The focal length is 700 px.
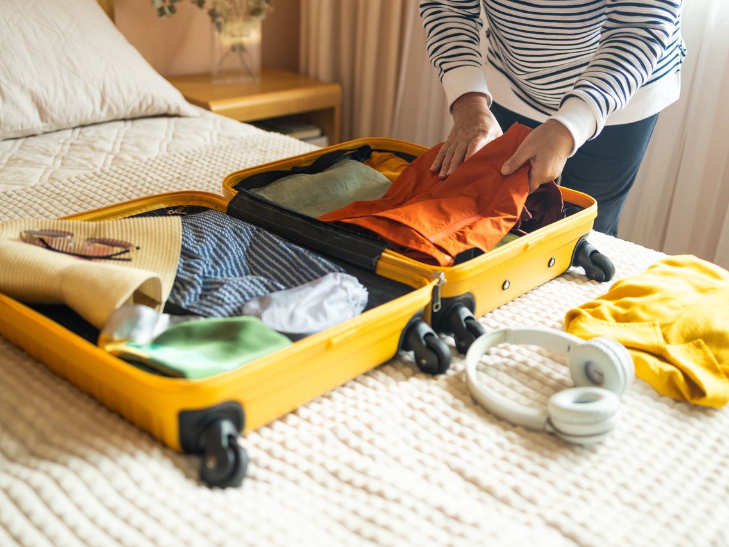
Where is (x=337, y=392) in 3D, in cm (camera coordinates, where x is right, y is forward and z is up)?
(-3, 72, -12)

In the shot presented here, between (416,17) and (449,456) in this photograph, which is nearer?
(449,456)

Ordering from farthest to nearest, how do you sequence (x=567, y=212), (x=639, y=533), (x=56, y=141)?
(x=56, y=141), (x=567, y=212), (x=639, y=533)

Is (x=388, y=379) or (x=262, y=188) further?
(x=262, y=188)

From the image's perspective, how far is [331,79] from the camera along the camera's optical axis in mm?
2523

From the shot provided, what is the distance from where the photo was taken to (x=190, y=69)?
2415 millimetres

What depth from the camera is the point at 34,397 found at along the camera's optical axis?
670 millimetres

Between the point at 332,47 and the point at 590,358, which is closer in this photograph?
the point at 590,358

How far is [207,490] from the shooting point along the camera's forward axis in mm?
578

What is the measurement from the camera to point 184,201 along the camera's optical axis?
104 cm

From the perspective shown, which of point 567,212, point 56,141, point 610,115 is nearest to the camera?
point 567,212

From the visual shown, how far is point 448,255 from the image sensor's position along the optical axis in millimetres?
836

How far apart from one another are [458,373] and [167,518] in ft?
1.14

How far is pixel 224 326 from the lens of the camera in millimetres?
663

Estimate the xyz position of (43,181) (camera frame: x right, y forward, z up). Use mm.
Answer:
(-591, 1311, 170)

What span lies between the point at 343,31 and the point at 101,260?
75.6 inches

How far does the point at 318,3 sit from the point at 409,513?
2219mm

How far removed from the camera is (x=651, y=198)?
1.91 meters

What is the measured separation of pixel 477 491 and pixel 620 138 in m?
0.91

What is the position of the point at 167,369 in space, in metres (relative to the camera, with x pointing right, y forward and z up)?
(-0.17, 0.59, -0.08)

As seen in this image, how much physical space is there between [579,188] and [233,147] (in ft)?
2.46

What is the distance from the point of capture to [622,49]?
1.04m

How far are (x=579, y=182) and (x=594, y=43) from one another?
0.26m
